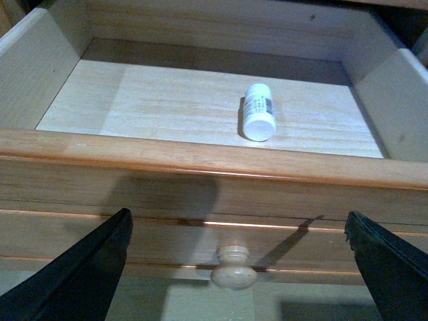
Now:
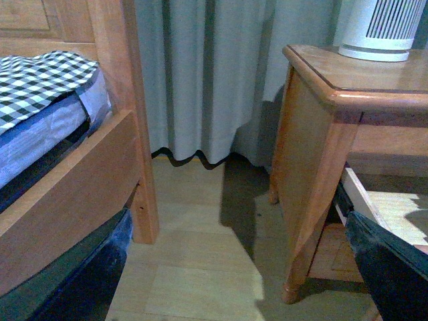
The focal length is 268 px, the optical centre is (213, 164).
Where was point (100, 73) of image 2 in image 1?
out of view
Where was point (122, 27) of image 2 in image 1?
out of view
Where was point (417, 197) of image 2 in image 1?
out of view
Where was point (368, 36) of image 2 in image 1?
out of view
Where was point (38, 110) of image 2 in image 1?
out of view
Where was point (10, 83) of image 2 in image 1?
out of view
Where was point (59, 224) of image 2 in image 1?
out of view
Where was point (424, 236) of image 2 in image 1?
out of view
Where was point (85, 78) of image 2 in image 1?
out of view
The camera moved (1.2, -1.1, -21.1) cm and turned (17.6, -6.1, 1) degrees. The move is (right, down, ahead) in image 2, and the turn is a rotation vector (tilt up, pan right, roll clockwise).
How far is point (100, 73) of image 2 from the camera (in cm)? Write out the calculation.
In image 1: out of view, so can't triangulate
Depth: about 44.2 cm
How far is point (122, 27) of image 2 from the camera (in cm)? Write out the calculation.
In image 1: out of view, so can't triangulate
Depth: about 42.7 cm
